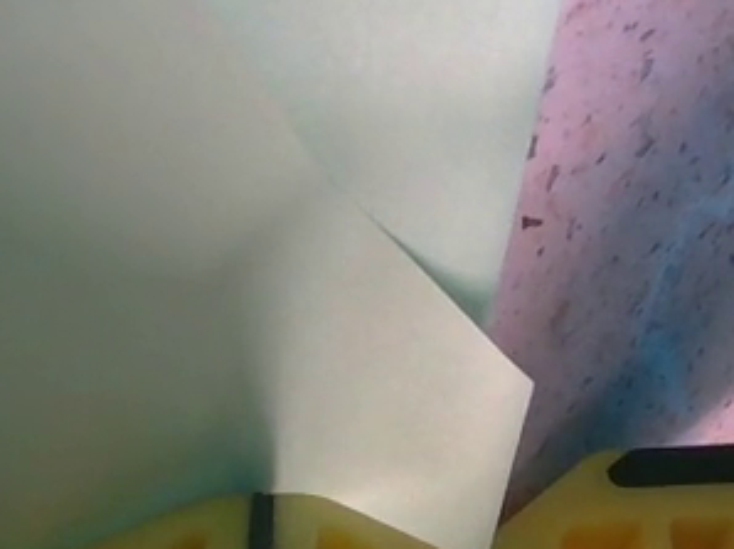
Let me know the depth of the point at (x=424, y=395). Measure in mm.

Looks like 105 millimetres.

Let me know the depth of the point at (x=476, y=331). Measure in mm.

Looks like 107 millimetres.

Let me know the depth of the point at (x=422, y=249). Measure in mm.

Looks like 93 millimetres.

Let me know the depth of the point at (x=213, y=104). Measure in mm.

Looks like 67 millimetres.

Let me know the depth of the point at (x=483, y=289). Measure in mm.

Looks like 105 millimetres.

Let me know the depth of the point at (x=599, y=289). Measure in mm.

Looks like 128 millimetres.

